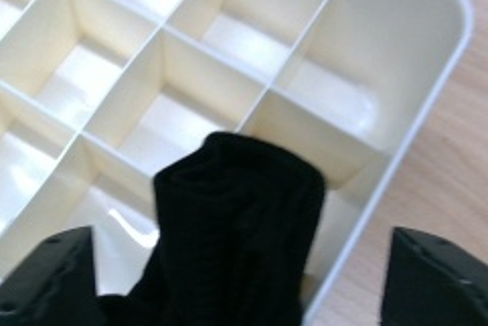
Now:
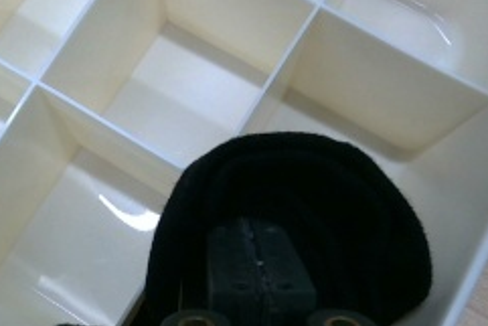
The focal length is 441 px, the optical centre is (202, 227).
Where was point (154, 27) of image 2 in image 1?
[157, 87]
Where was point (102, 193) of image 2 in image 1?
[114, 207]
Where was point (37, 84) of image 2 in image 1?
[80, 133]
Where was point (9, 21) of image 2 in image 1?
[48, 78]
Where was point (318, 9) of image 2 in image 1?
[267, 89]
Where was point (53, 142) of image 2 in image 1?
[83, 170]
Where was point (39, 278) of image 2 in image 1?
hidden
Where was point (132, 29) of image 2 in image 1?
[142, 92]
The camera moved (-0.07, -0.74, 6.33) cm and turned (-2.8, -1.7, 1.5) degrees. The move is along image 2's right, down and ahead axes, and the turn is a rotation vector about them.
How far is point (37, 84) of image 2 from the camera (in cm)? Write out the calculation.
Match in image 1: (80, 133)
Lens distortion: small
Without the rotation = (80, 133) rotated by (2.8, 1.7, -1.5) degrees = (90, 114)
Disparity in x = 90 − 37 = 53 px
Pixels from centre = 90 − 202 = -112 px
Depth = (focal length × move right − pixels from centre × move ahead) ÷ disparity = (441 × (-0.07) − (-112) × 6.33) ÷ 53 = (-30.87 − (-708.96)) ÷ 53 = 678.09 ÷ 53 = 12.8 cm
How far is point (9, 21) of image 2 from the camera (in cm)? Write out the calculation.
Match in image 1: (48, 78)
Lens distortion: small
Without the rotation = (48, 78) rotated by (2.8, 1.7, -1.5) degrees = (56, 59)
Disparity in x = 56 − 9 = 47 px
Pixels from centre = 56 − 202 = -146 px
Depth = (focal length × move right − pixels from centre × move ahead) ÷ disparity = (441 × (-0.07) − (-146) × 6.33) ÷ 47 = (-30.87 − (-924.18)) ÷ 47 = 893.31 ÷ 47 = 19.0 cm
